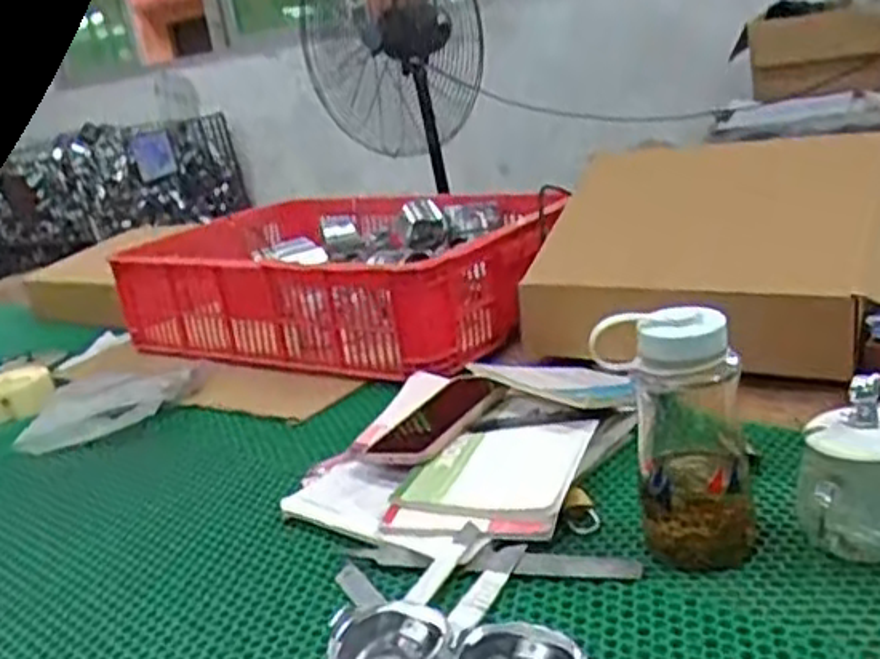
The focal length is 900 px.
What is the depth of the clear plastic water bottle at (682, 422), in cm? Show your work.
Edge pixels: (653, 310), (728, 567)
Physical span: about 19.1 cm
Span in the image = sqrt((728 - 653)^2 + (567 - 310)^2) = 268 px
Depth = focal length * physical span / span in the image = 900 * 19.1 / 268 = 64.1 cm
